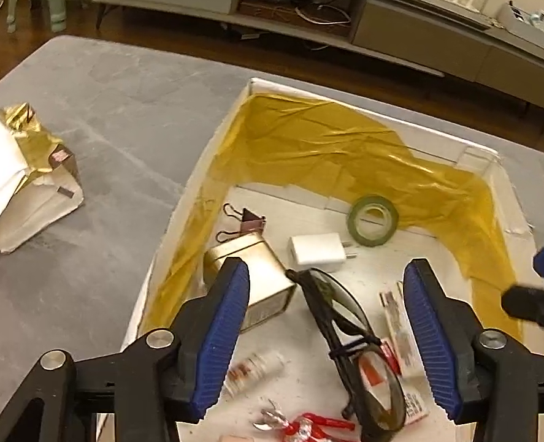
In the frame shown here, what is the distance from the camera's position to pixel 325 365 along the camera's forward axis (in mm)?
266

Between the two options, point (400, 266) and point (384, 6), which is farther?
point (384, 6)

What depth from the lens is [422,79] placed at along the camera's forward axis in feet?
5.283

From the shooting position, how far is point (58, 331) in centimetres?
24.5

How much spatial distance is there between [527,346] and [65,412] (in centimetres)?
23.9

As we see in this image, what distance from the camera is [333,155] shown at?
1.025 feet

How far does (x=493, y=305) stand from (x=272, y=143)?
0.732 ft

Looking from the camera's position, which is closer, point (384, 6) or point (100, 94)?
point (100, 94)

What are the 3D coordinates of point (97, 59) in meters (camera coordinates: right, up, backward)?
(-0.265, 0.225, -0.476)

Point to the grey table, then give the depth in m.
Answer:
[93,133], 0.380 m

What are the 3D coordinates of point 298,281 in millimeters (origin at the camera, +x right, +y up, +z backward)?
(18, -42, -263)

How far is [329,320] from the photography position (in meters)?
0.257

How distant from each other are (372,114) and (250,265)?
0.147 metres

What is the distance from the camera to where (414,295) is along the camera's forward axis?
0.106m

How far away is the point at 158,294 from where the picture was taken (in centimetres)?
19.1

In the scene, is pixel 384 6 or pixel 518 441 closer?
pixel 518 441

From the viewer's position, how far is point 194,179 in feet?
0.670

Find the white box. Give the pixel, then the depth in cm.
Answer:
[502, 184], 26.2 cm

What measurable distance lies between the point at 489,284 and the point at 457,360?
0.225 meters
